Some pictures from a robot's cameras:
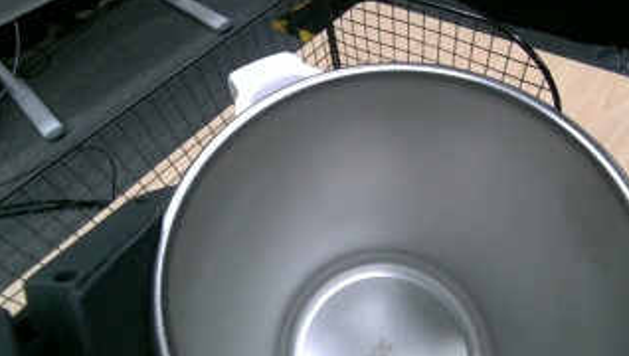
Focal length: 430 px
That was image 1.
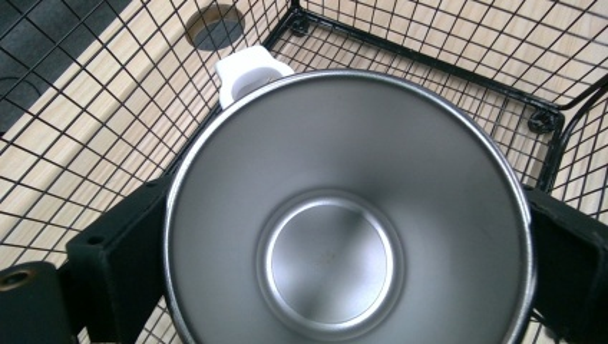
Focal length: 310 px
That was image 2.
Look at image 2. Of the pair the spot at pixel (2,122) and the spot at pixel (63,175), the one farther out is the spot at pixel (2,122).
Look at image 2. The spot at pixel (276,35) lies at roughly 0.23 metres from the camera.
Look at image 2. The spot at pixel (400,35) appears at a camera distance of 0.23 metres.
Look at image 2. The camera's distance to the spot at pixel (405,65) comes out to 0.22 metres.
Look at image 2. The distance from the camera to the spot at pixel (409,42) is 0.23 metres.
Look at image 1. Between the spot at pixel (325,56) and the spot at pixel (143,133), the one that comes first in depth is the spot at pixel (325,56).
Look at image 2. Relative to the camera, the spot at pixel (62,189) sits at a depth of 0.21 metres.
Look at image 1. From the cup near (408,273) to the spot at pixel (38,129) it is 1.79 metres.
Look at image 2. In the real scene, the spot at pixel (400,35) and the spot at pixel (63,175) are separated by 0.26 metres, point to point.
